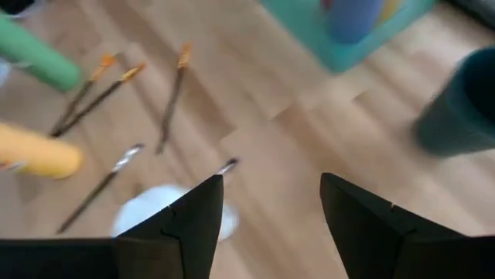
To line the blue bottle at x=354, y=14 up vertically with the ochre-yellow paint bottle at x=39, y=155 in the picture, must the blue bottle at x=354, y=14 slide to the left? yes
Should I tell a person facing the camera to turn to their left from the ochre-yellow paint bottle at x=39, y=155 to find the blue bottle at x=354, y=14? yes
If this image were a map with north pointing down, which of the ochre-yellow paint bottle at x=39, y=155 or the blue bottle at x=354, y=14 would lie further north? the ochre-yellow paint bottle
